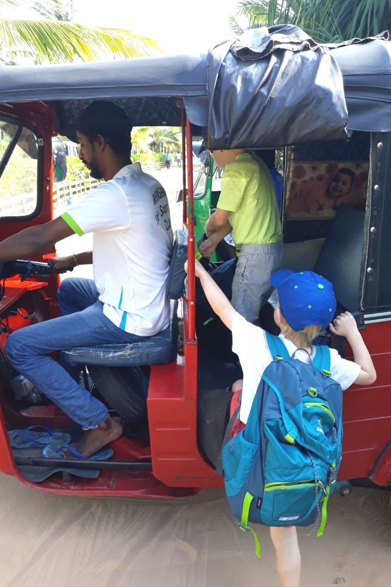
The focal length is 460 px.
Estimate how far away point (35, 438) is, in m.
2.455
